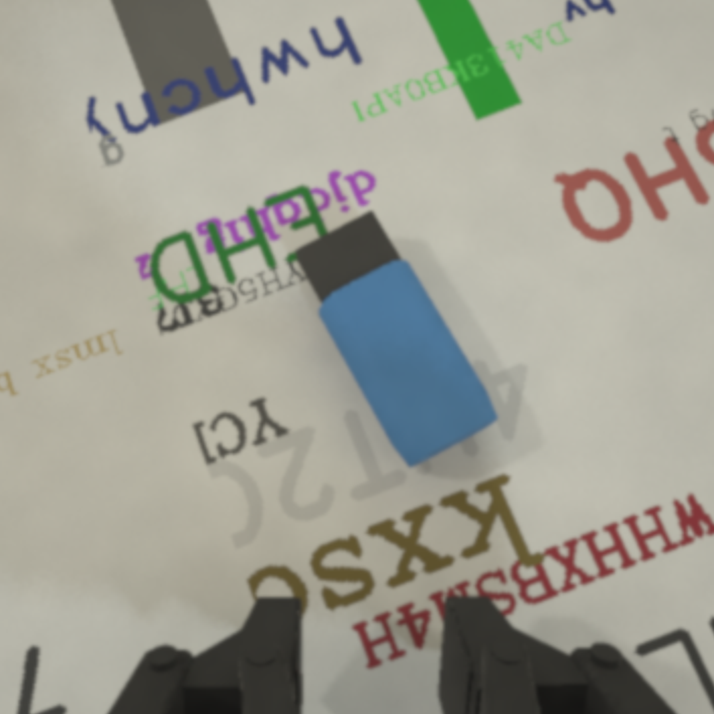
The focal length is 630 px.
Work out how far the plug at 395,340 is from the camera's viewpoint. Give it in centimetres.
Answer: 13.4 centimeters.
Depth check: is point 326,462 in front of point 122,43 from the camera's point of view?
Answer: Yes.
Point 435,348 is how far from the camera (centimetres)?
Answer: 13.3 centimeters.
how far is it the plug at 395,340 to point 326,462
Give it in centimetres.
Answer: 3.1 centimeters.
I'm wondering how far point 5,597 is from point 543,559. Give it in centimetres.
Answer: 11.8 centimeters.
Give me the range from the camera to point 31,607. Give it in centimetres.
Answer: 13.0 centimeters.
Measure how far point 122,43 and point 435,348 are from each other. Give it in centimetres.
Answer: 11.8 centimeters.
